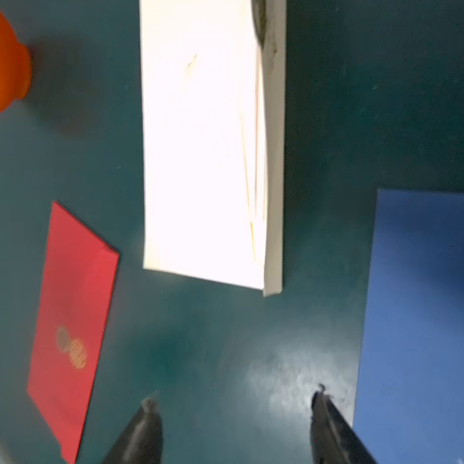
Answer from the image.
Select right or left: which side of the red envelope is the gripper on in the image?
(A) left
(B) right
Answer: (B) right
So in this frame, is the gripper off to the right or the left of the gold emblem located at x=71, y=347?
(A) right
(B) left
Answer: (A) right
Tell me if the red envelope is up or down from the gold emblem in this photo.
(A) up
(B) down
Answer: (A) up
